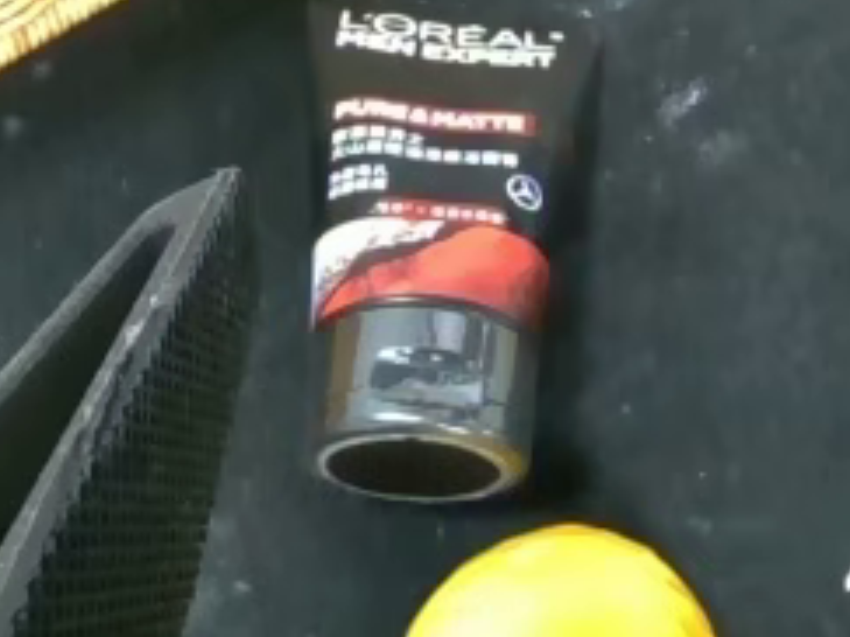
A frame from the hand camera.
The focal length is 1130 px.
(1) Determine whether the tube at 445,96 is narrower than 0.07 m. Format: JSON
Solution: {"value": true}
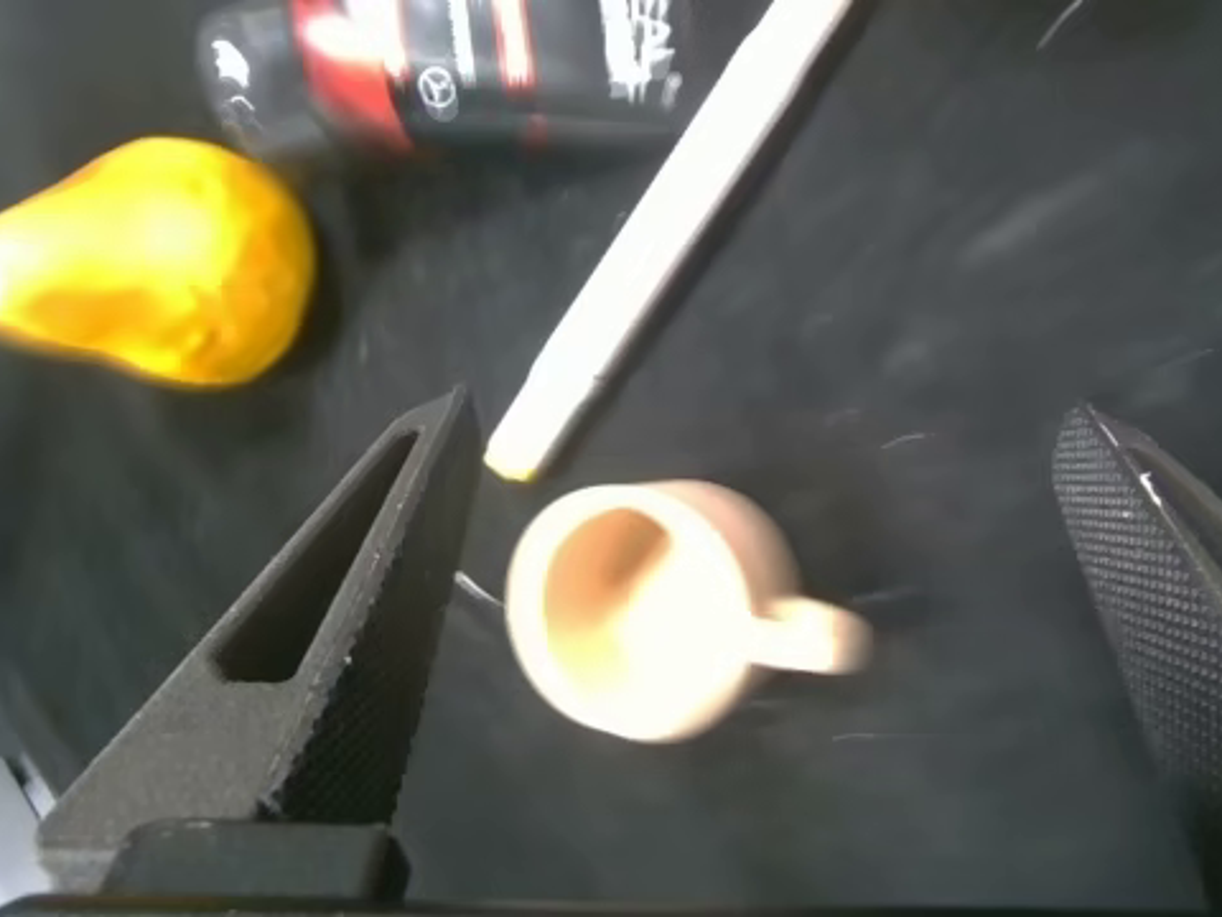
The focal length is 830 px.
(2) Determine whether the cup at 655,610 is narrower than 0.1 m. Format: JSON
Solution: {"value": true}
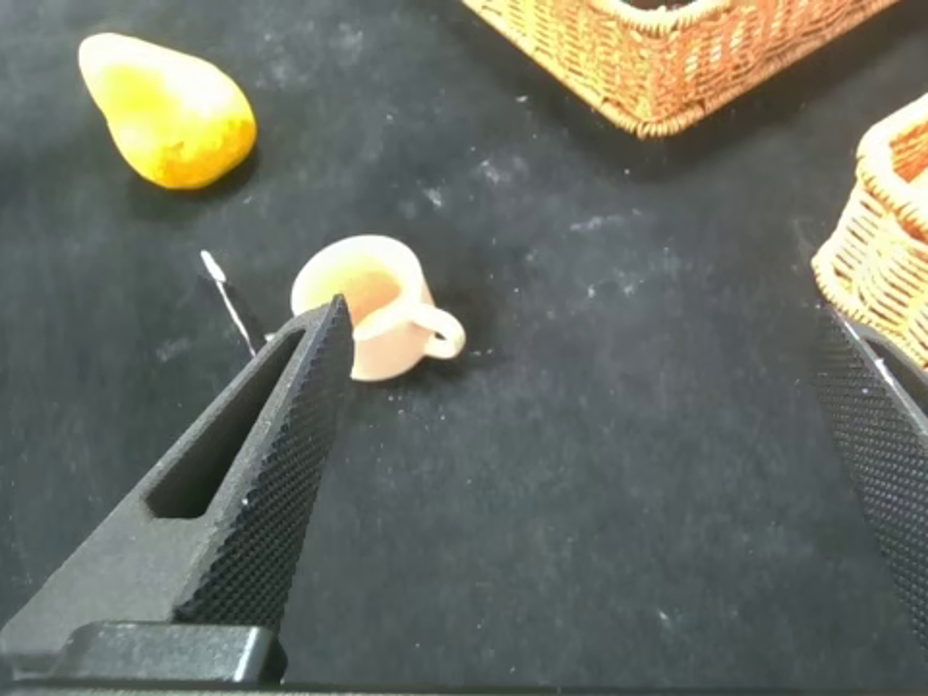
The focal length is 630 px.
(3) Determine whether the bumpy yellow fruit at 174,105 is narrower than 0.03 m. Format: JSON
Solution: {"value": false}
